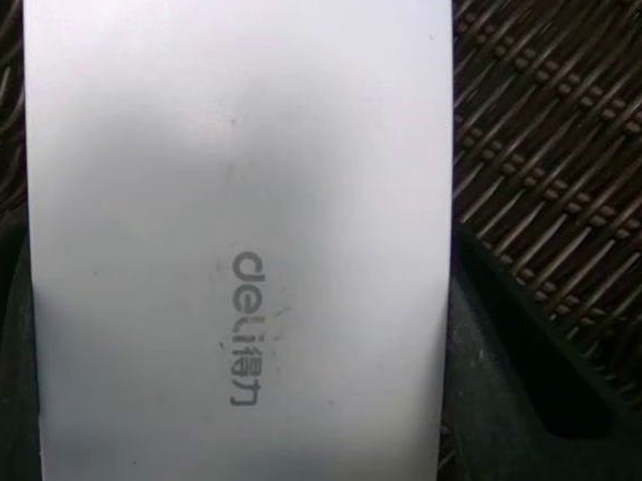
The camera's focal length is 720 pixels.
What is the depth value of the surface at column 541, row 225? about 19.0 cm
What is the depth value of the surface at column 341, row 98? about 11.0 cm
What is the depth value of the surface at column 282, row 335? about 11.3 cm
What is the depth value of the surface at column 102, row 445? about 11.1 cm
